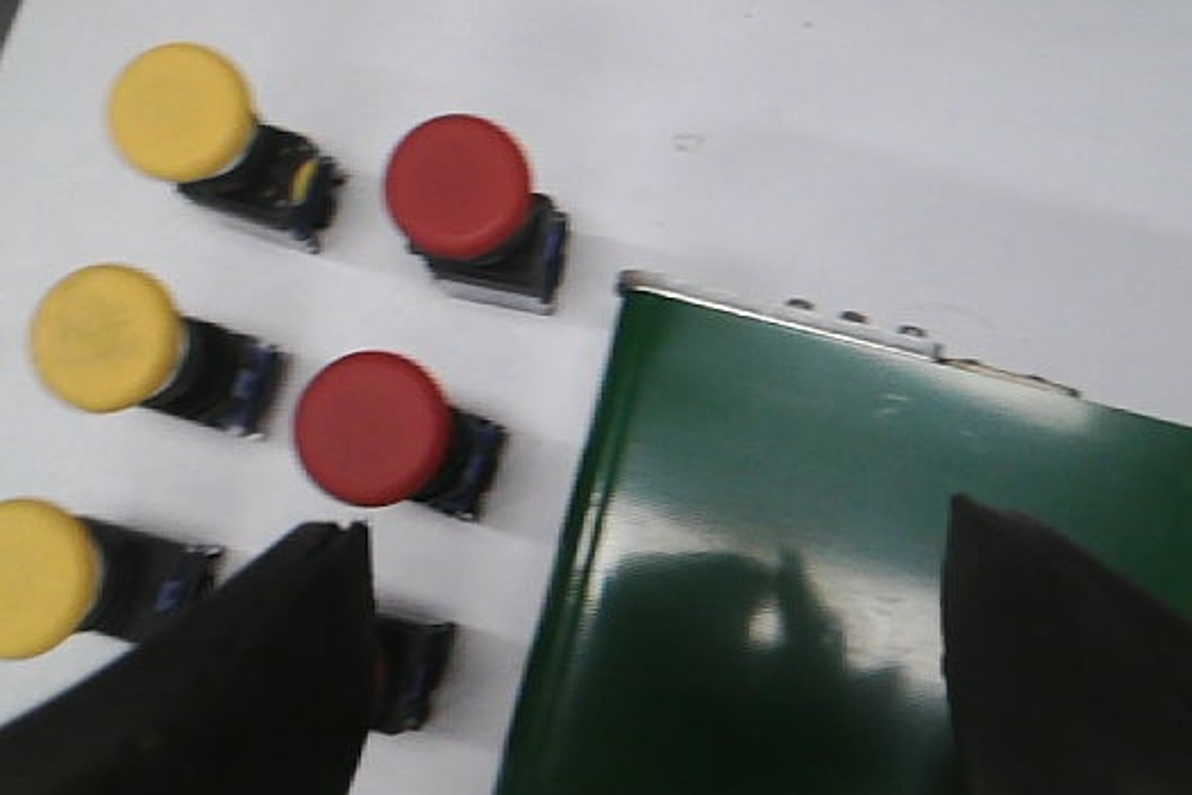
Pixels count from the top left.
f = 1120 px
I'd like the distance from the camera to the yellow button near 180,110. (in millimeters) 287 mm, roughly.
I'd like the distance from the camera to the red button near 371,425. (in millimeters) 268 mm, roughly.
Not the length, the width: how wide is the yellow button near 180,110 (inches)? I'd say 1.4 in.
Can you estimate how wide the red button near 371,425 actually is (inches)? That'd be about 1.5 in.
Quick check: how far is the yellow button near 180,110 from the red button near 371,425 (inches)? Approximately 3.8 in.
